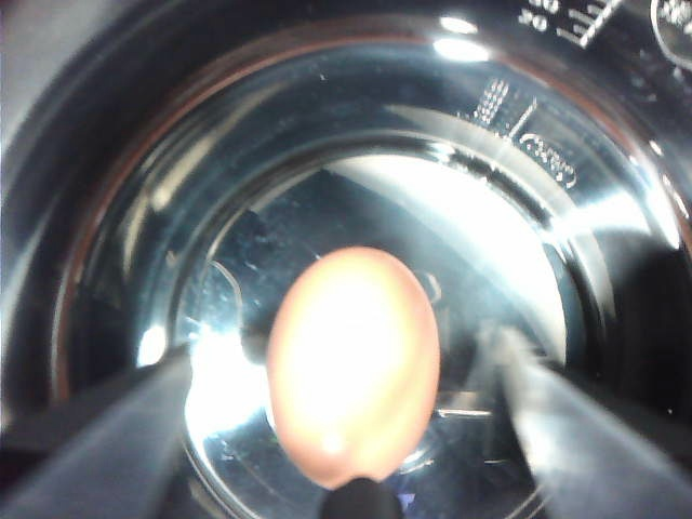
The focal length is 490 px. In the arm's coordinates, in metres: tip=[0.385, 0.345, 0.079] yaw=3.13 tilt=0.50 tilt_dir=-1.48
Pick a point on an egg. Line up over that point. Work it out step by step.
Egg: pixel (354, 362)
Going straight down, the gripper lands at: (354, 352)
Offset right in the image ≈ 0.002 m
Offset up in the image ≈ 0.000 m
Image right, in the arm's axes = (cos(yaw), sin(yaw)) = (cos(3.13), sin(3.13)) = (-1.000, 0.012)
Image up, in the arm's axes = (-sin(yaw), cos(yaw)) = (-0.012, -1.000)
Move = offset right · image right + offset up · image up = 0.002 · (-1.000, 0.012) + 0.000 · (-0.012, -1.000) = (-0.002, 0.000) m
Goal = tip + move = (0.385, 0.345) + (-0.002, 0.000) = (0.383, 0.345) m
Length of the move = √((-0.002)² + 0.000²) = 0.002 m
Lined up before moving (within 0.02 m)? 0.002 < 0.02, so yes
